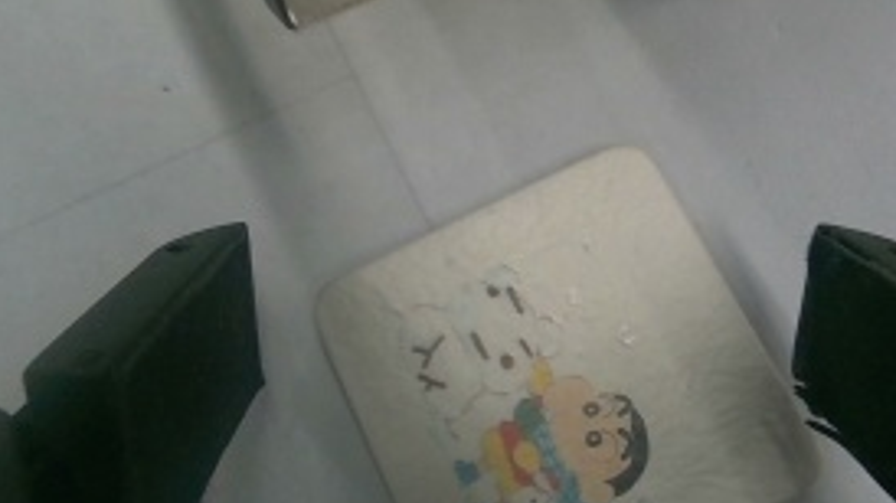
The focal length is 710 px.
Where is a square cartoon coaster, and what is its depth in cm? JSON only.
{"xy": [573, 400], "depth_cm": 10.6}
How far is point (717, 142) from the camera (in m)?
0.120
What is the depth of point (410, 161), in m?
0.119
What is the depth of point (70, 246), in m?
0.117
